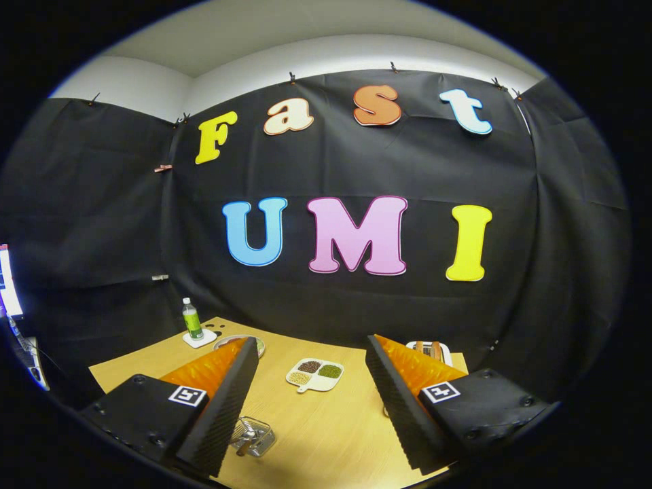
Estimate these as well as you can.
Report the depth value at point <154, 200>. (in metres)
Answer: Approximately 1.020 meters.
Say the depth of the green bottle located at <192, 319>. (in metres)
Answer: Approximately 0.739 meters.
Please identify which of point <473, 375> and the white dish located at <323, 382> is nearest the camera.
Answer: Point <473, 375>.
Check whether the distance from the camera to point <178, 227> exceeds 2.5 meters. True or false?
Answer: False.
